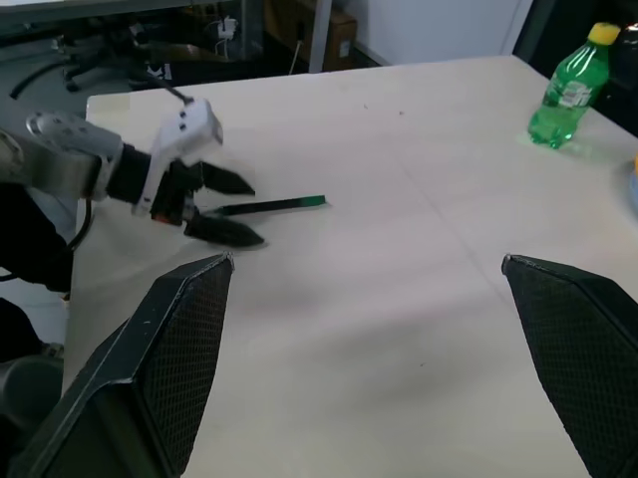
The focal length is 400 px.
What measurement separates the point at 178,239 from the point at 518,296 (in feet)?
1.14

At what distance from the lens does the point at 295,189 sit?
0.46 metres

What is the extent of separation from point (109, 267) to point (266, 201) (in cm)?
17.2

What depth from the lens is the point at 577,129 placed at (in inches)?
23.90

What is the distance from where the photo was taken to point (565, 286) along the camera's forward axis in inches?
3.05

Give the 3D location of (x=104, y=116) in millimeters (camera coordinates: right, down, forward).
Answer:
(-289, -169, 538)

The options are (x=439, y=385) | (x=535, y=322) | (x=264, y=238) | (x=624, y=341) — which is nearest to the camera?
(x=624, y=341)

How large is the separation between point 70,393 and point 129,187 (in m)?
0.31

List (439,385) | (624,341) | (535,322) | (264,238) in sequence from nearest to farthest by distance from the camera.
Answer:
(624,341)
(535,322)
(439,385)
(264,238)

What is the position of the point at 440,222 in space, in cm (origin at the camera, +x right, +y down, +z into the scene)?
(14.3, -1.8, 44.6)

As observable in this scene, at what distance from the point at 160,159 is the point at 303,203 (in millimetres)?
166

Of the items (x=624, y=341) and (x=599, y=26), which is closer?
(x=624, y=341)

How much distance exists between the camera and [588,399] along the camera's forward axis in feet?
0.23

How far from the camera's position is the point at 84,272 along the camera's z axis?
0.36 m

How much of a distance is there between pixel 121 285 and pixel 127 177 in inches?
3.83

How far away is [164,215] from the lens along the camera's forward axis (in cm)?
35.6

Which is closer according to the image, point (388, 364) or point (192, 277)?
point (192, 277)

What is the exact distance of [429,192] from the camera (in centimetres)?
48.2

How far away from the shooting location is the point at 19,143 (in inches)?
11.08

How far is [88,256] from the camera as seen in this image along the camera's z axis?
0.37 metres

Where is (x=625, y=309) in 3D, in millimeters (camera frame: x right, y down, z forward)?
(54, 12, 67)

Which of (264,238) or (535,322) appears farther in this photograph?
(264,238)

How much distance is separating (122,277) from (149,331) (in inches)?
13.05
